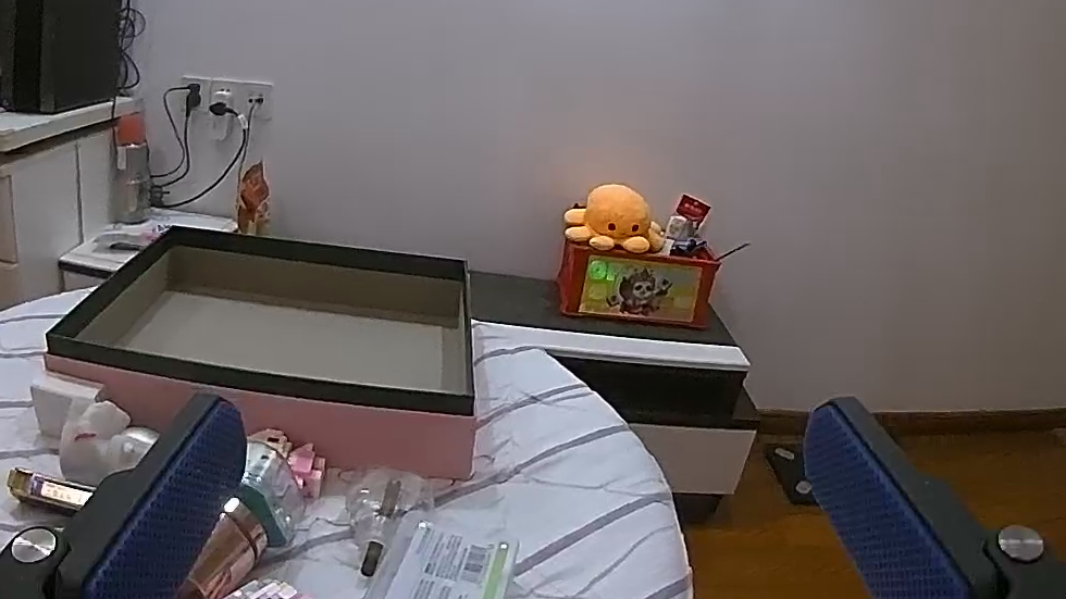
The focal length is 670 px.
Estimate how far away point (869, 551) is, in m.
0.08
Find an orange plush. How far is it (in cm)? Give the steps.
Pixel: (615, 216)
Opposite edges: (566, 213), (653, 221)
Span in pixels = sqrt((653 - 566)^2 + (221 - 213)^2) = 87 px
True span: about 18.6 cm
Distance from the camera = focal length * true span / span in pixels = 670 * 18.6 / 87 = 143.2 cm
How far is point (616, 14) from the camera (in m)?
1.45
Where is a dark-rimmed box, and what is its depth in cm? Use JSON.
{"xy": [348, 349], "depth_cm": 51.0}
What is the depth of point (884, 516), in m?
0.08
